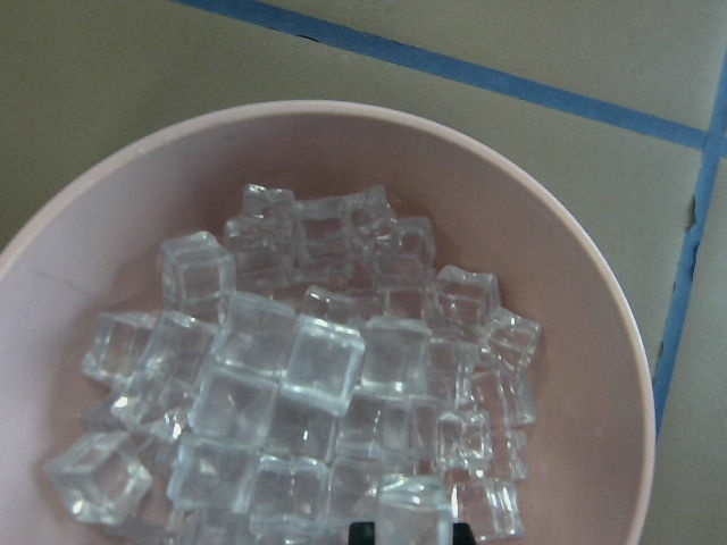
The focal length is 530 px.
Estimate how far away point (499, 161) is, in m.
0.150
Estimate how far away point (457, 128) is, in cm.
24.9
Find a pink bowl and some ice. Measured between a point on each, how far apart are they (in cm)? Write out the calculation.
Pink bowl: pixel (82, 260), depth ≈ 15.8 cm
Ice: pixel (99, 477), depth ≈ 17.6 cm
Offset across the image ≈ 7.3 cm
Depth offset = 17.6 − 15.8 = 1.8 cm
Total distance = √(offset across the image² + depth offset²) = √(7.3² + 1.8²) = 7.5 cm
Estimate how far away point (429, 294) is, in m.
0.207
